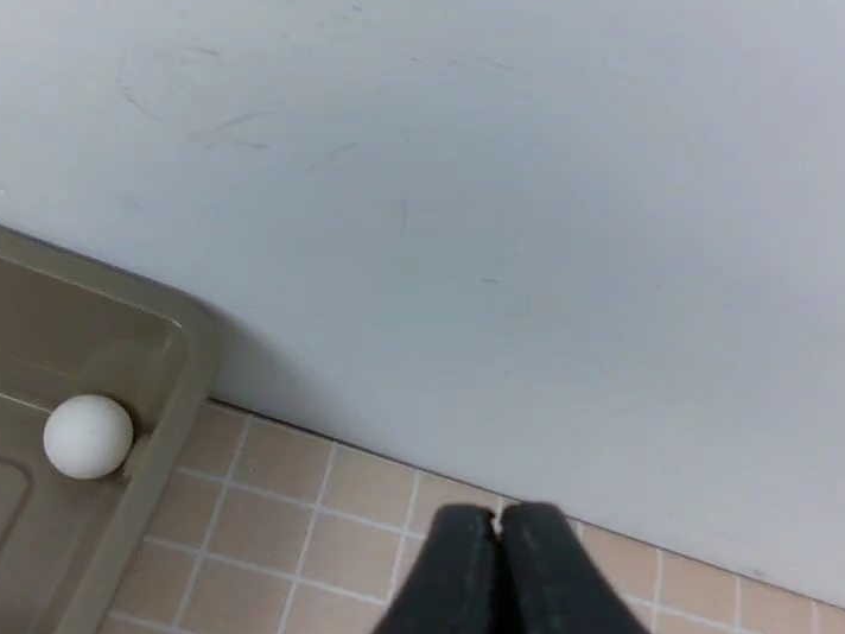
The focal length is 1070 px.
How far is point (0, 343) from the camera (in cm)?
52.0
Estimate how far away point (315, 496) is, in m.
0.559
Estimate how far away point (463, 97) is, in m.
0.380
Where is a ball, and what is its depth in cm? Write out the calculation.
Position in the image: (87, 435)
Edge pixels: (44, 437), (132, 437)
Apparent size = 132 - 44 = 88 px
Actual size ~ 3.9 cm
Depth = focal length * actual size / apparent size = 1070 * 3.9 / 88 = 47.4 cm
